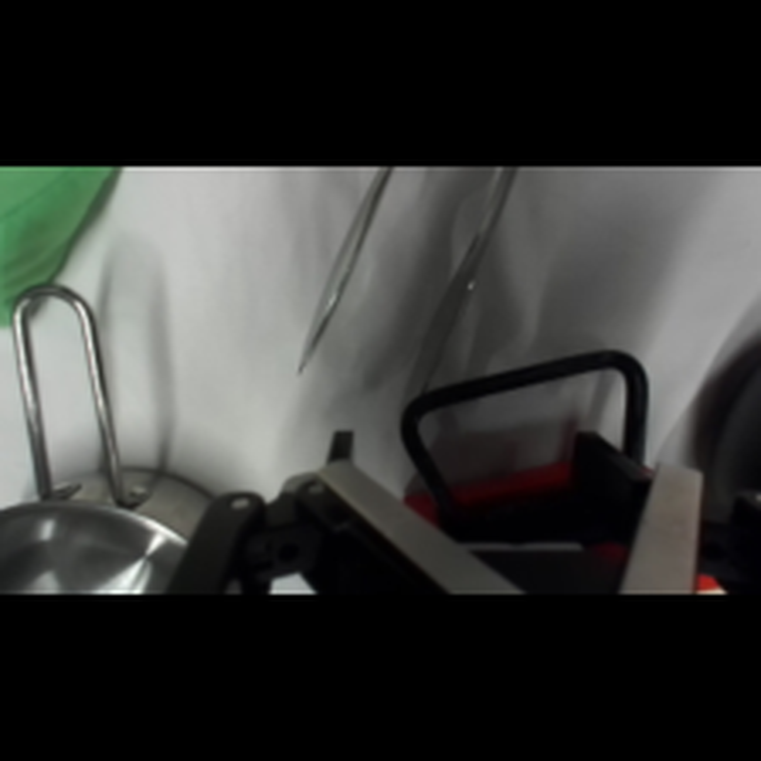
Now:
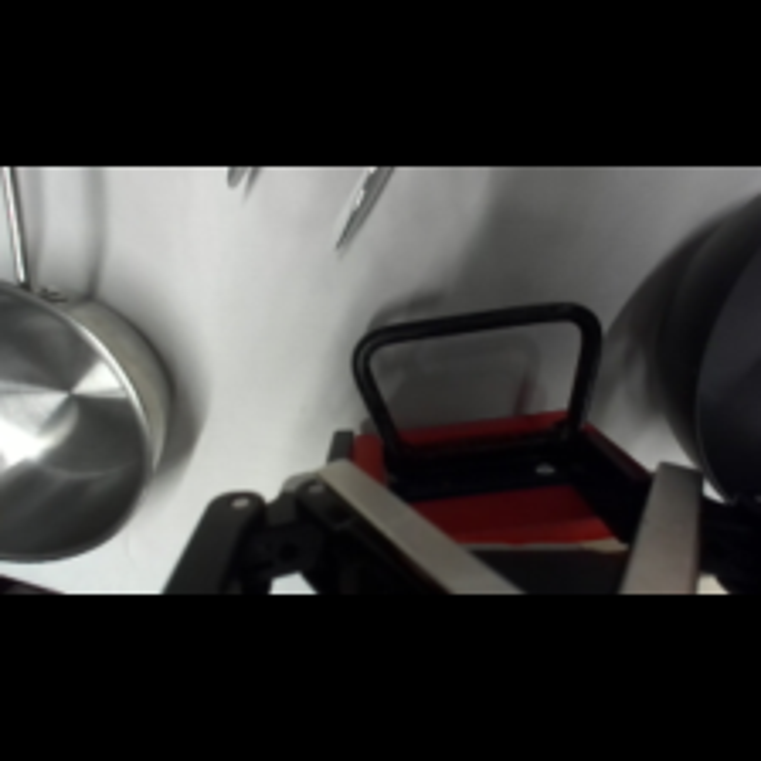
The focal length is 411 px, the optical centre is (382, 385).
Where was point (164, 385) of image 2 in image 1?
hidden
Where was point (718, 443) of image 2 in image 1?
out of view
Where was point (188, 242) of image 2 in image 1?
[252, 414]
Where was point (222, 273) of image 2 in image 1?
[285, 437]
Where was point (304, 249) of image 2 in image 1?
[361, 408]
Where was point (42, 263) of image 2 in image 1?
[118, 449]
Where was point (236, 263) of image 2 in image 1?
[298, 427]
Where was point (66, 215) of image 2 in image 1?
[136, 403]
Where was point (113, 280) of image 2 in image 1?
[182, 454]
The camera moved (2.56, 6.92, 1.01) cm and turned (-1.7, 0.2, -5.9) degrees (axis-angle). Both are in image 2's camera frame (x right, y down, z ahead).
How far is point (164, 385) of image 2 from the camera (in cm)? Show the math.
Same point in image 1: hidden, so can't triangulate
Depth by eye ≈ 20.6 cm
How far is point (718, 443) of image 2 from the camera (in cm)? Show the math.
Same point in image 1: out of view, so can't triangulate
Depth by eye ≈ 22.4 cm
